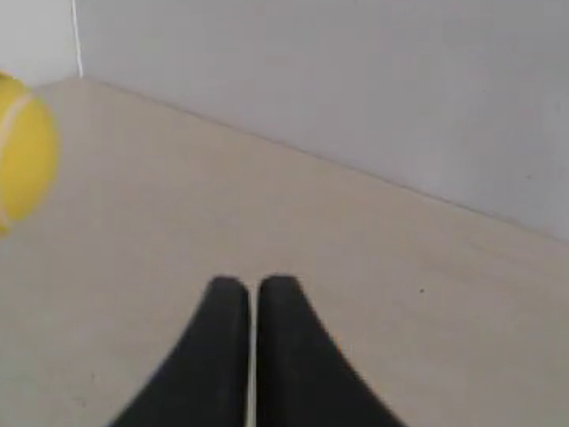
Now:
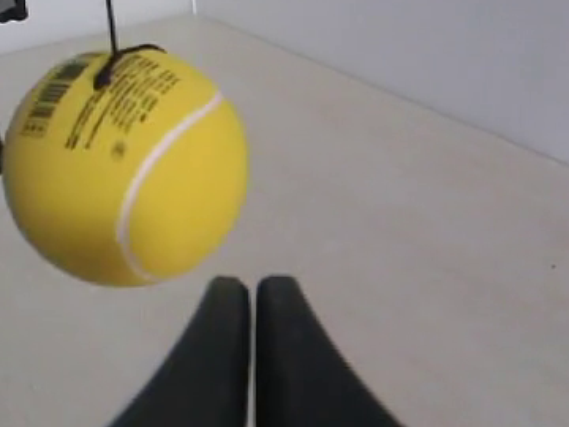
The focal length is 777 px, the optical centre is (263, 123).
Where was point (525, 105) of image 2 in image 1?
[393, 144]
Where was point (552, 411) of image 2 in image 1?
[421, 418]
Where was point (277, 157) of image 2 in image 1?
[165, 208]
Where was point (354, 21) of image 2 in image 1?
[235, 75]
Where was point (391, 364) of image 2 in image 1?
hidden
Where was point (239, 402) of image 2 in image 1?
on the gripper
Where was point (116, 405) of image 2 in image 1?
out of view
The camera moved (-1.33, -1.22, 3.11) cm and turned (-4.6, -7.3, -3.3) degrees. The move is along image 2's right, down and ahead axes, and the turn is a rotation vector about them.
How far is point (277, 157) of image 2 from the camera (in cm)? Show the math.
Same point in image 1: (165, 208)
Lens distortion: small
Corrected for the turn = (165, 208) rotated by (4.6, 7.3, 3.3) degrees = (262, 142)
Disparity in x = 262 - 277 = -15 px
Pixels from centre = 262 - 263 = -1 px
Depth = (focal length · move right - pixels from centre · move ahead) / disparity = (777 · (-1.33) - (-1) · 3.11) / (-15) = (-1033.41 - (-3.11)) / (-15) = -1030.3 / (-15) = 68.7 cm
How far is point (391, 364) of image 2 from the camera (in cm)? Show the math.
Same point in image 1: hidden, so can't triangulate
Depth ≈ 44.0 cm
